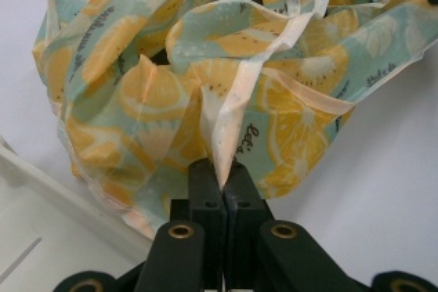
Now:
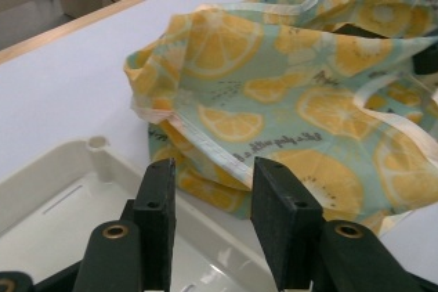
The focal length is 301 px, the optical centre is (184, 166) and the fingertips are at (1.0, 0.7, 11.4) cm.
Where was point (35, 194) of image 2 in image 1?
out of view
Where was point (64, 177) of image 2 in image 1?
out of view
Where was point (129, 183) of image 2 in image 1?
[39, 186]
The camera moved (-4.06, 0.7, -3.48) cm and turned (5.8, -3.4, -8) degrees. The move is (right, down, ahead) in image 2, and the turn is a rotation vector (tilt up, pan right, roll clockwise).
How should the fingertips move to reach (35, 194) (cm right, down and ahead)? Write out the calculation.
Same point in image 1: out of view, so can't triangulate
Depth ≈ 22.1 cm
Right of the camera = (x - centre x) × depth / focal length = (35 - 184) × 22.1 / 301 = -10.9 cm
Down from the camera = (y - centre y) × depth / focal length = (194 - 166) × 22.1 / 301 = 2.1 cm
From the fingertips = (right, down, depth) - fingertips = (-10.9, 2.1, 22.1) - (1.0, 0.7, 11.4) = (-11.9, 1.4, 10.7) cm
Between the fingers? no
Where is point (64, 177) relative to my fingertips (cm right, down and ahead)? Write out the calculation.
Same point in image 1: out of view, so can't triangulate
Depth ≈ 23.4 cm
Right of the camera = (x - centre x) × depth / focal length = (64 - 184) × 23.4 / 301 = -9.3 cm
Down from the camera = (y - centre y) × depth / focal length = (177 - 166) × 23.4 / 301 = 0.9 cm
From the fingertips = (right, down, depth) - fingertips = (-9.3, 0.9, 23.4) - (1.0, 0.7, 11.4) = (-10.3, 0.2, 12.0) cm
Between the fingers? no
